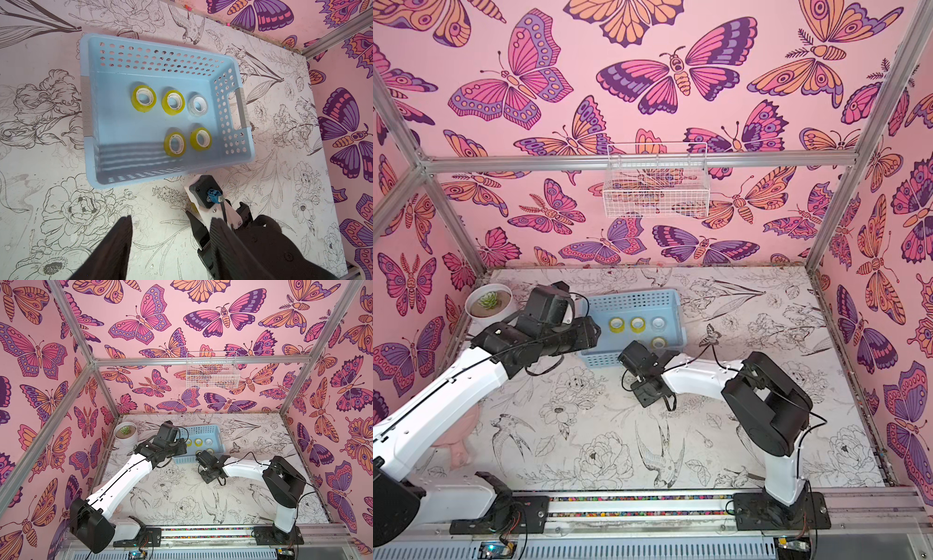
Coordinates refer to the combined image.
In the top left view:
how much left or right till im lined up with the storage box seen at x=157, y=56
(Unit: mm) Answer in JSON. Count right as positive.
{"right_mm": -28}

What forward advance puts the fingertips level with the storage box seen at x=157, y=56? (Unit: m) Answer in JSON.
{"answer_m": 0.261}

